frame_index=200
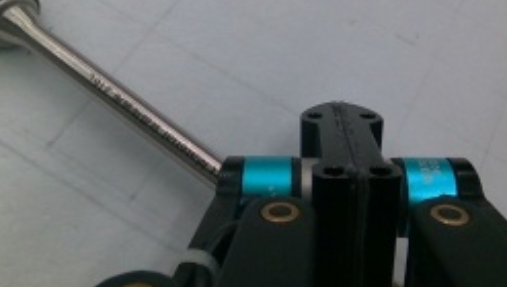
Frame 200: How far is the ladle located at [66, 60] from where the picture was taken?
0.112 meters.
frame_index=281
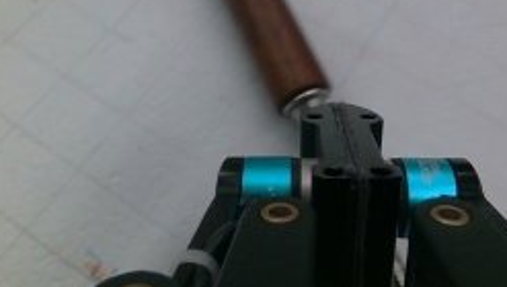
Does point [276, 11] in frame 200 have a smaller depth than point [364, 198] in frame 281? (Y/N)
N.
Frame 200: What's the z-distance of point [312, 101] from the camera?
0.118 meters.
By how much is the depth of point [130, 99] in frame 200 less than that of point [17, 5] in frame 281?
0.036 meters.
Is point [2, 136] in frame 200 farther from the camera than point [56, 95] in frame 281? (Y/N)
N.
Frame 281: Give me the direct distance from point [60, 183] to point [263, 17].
0.073 meters.
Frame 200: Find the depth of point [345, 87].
0.120 meters.
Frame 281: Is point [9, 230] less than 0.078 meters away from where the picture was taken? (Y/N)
N.
